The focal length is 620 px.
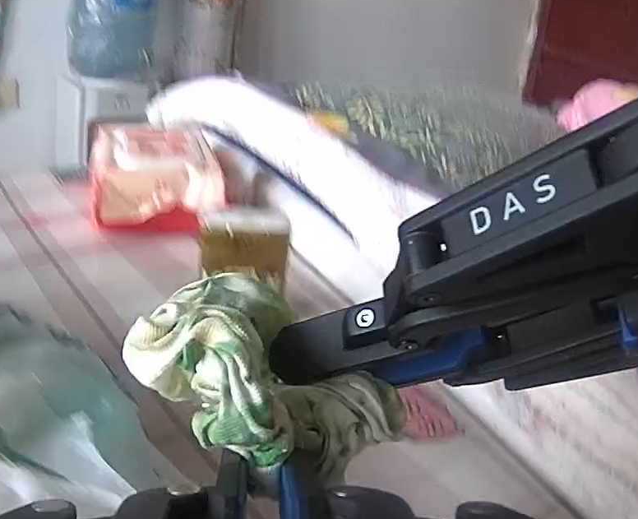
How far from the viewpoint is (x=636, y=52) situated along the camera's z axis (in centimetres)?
230.3

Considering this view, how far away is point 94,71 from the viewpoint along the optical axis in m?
1.618

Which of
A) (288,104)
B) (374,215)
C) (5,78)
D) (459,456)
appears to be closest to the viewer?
(459,456)

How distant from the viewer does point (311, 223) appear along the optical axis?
533 mm

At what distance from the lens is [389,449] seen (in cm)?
31.1

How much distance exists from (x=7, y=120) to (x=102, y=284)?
61.62 inches

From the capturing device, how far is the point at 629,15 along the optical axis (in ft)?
7.543

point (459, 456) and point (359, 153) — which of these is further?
point (359, 153)

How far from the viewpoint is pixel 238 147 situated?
61.5 centimetres

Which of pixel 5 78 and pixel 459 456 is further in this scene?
pixel 5 78

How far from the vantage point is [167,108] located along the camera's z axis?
0.705m

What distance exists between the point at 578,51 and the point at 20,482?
114.44 inches

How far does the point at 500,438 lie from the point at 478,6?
258.1cm

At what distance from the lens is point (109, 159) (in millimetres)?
496

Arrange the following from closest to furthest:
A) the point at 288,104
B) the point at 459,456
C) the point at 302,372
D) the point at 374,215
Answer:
the point at 302,372, the point at 459,456, the point at 374,215, the point at 288,104

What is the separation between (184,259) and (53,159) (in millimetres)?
1569

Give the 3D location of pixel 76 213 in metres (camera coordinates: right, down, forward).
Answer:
(-0.212, -0.044, 0.517)

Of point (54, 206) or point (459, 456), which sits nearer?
point (459, 456)

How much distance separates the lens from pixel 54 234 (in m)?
0.476

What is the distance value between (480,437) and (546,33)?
2821mm

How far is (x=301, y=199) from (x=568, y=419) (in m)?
0.305

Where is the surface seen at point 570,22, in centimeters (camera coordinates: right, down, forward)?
(117.5, -111.0, 255.7)

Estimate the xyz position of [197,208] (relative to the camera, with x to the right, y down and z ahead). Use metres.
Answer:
(-0.097, -0.042, 0.494)
